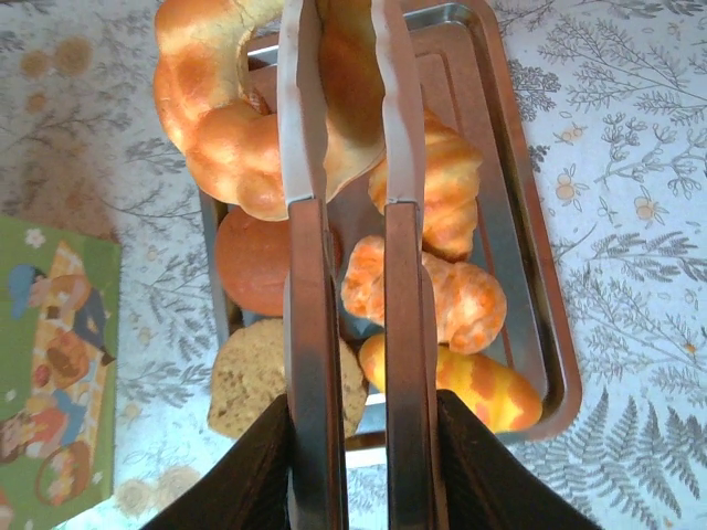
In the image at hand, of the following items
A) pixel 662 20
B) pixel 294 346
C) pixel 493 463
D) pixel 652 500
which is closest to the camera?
pixel 493 463

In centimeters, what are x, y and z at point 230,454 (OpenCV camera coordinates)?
(-1.9, 2.9, 6.6)

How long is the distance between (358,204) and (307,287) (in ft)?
0.86

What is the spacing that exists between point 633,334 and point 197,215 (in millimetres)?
350

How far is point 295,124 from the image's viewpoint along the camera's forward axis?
0.10 metres

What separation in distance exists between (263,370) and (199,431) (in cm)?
8.8

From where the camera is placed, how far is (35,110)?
397mm

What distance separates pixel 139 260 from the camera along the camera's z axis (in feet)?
1.20

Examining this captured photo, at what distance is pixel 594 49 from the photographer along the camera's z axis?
330 millimetres

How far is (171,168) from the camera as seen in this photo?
371 mm

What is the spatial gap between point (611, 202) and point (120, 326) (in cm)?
40.3

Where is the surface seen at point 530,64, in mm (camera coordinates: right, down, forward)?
(138, -161, 336)

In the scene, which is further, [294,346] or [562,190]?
[562,190]

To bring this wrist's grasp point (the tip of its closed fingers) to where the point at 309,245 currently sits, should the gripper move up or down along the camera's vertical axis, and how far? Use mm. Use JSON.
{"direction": "up", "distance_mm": 37}

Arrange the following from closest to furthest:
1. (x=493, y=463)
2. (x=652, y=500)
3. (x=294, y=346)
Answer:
(x=493, y=463) → (x=294, y=346) → (x=652, y=500)

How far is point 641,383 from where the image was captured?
30.1 cm

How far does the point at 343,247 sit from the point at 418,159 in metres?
0.24

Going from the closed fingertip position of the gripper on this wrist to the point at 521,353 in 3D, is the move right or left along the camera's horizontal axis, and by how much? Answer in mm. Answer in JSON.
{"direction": "right", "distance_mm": 120}

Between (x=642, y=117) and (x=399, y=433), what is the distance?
0.35 m

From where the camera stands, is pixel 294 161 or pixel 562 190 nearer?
pixel 294 161

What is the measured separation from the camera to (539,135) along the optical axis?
329 mm

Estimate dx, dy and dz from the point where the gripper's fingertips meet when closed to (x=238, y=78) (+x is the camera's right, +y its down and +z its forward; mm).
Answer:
(-45, -102, 61)

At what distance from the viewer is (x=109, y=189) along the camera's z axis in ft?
1.24

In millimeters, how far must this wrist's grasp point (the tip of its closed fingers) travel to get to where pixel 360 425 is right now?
243

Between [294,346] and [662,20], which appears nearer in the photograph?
[294,346]

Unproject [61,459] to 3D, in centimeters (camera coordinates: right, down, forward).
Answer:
(-21.3, 13.8, 30.8)

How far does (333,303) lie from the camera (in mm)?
87
